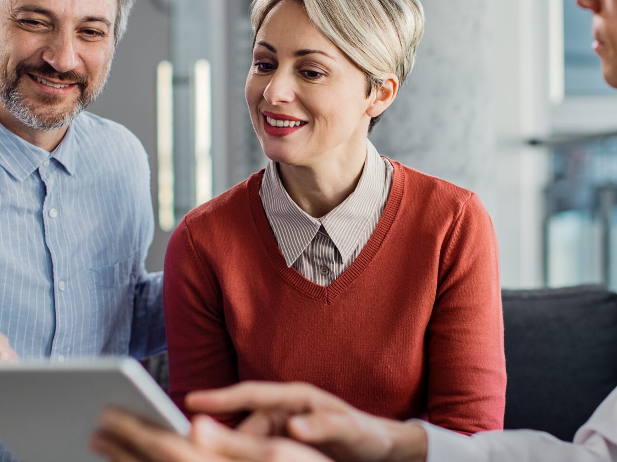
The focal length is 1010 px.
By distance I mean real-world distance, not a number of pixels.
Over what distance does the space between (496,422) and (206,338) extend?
0.48 metres

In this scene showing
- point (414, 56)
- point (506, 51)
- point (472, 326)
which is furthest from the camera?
point (506, 51)

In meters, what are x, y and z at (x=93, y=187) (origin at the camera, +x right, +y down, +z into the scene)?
(-0.39, -0.08, 1.85)

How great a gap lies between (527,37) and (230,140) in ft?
4.83

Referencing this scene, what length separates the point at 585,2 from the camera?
3.70 feet

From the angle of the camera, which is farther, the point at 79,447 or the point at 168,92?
the point at 168,92

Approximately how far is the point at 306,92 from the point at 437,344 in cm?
45

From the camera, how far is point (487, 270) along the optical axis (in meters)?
1.62

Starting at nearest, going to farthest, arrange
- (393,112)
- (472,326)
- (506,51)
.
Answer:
(472,326), (393,112), (506,51)

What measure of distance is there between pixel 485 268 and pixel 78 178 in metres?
0.75

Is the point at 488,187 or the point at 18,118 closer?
the point at 18,118

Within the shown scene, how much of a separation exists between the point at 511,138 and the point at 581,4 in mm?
3252

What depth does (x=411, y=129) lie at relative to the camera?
2.38 meters

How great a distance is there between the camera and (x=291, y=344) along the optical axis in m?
1.59

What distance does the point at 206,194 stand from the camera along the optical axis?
444cm

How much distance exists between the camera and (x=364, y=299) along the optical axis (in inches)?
63.0

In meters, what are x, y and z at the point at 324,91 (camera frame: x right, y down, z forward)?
(0.03, -0.23, 1.63)

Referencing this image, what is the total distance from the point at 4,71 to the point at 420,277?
79cm

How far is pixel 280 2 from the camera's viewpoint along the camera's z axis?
167 cm

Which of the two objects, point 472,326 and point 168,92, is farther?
point 168,92

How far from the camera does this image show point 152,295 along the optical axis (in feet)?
6.21

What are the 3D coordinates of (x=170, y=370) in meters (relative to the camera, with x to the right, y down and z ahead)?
(-0.23, 0.23, 1.67)

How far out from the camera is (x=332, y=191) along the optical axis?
5.56ft
